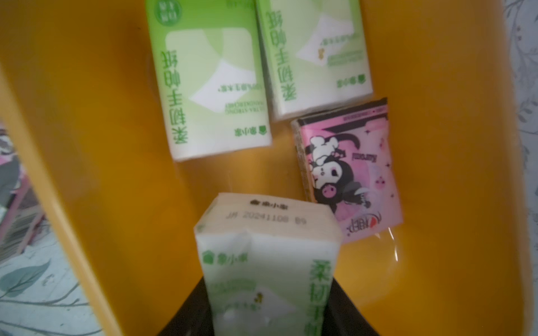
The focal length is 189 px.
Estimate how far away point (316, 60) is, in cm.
9.6
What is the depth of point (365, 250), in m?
0.14
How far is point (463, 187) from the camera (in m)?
0.10
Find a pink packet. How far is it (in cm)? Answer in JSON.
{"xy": [349, 174], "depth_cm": 10.5}
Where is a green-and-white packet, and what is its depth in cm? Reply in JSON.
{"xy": [262, 256], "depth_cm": 6.0}
